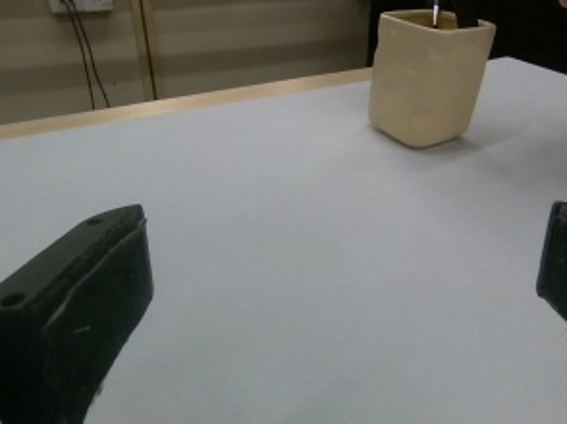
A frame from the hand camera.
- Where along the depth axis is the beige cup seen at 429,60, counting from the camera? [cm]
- Roughly 34 centimeters from the viewpoint.
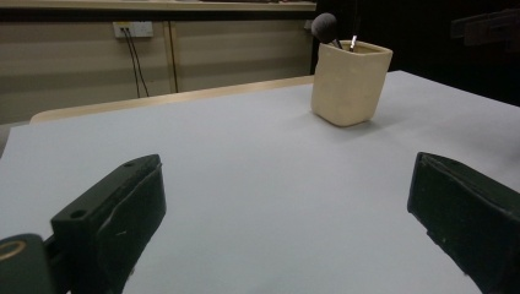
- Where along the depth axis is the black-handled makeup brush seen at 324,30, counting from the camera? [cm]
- Roughly 36 centimeters from the viewpoint.
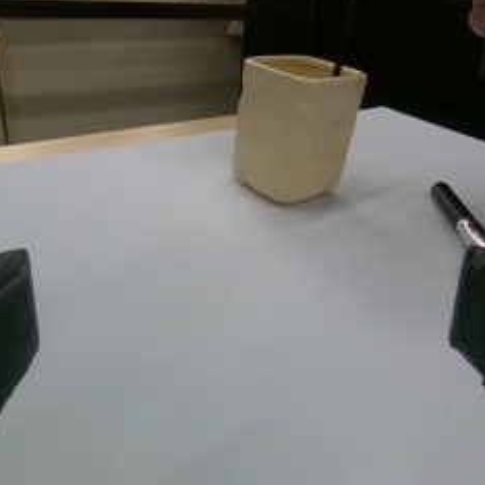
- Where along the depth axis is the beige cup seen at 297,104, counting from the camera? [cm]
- Roughly 34 centimeters from the viewpoint.
